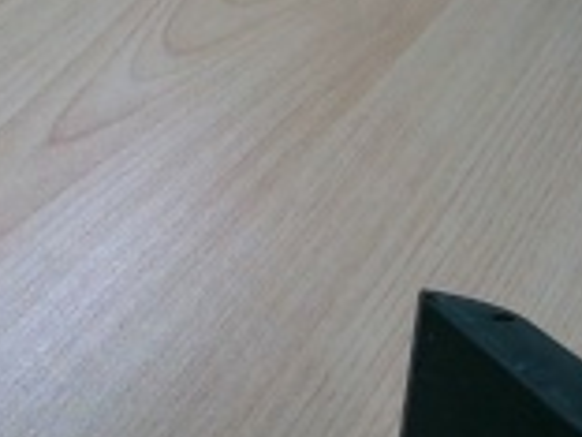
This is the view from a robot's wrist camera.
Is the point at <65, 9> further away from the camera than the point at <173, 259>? yes
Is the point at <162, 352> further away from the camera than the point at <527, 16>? no
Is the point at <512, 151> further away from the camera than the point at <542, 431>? yes
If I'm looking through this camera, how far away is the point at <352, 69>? ~224 mm
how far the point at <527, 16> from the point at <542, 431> ~200 mm
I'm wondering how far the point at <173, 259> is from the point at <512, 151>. ~94 mm
